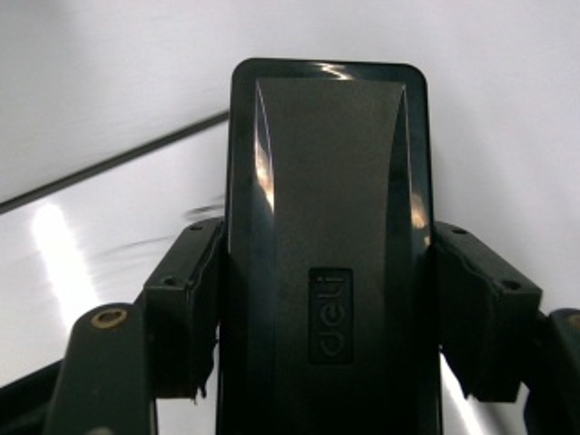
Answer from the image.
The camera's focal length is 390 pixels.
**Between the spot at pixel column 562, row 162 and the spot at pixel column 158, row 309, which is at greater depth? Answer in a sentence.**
The spot at pixel column 562, row 162 is deeper.

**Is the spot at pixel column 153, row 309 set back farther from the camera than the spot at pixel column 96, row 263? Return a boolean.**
false

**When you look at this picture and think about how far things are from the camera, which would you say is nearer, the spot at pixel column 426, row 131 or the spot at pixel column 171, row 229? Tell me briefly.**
the spot at pixel column 426, row 131

